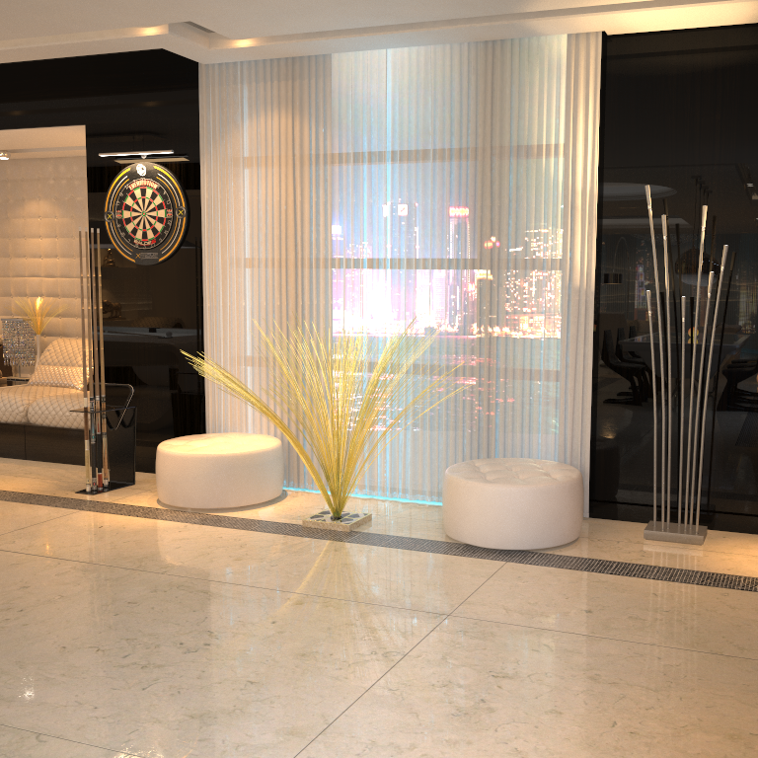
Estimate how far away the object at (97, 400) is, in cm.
550.0
